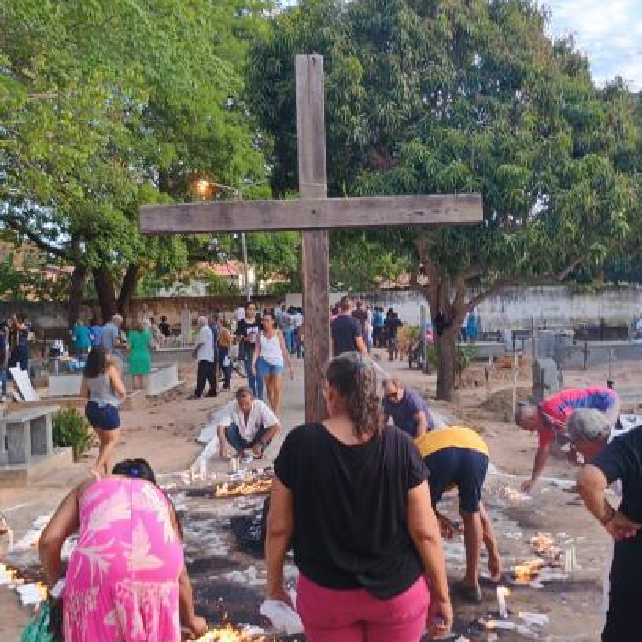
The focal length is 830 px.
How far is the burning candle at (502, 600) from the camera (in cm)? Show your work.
Endpoints: (501, 585), (503, 618)
Actual span: about 20.3 cm
Apparent span = sqrt((503 - 501)^2 + (618 - 585)^2) = 33 px
Depth = focal length * actual span / apparent span = 830 * 20.3 / 33 = 510.6 cm
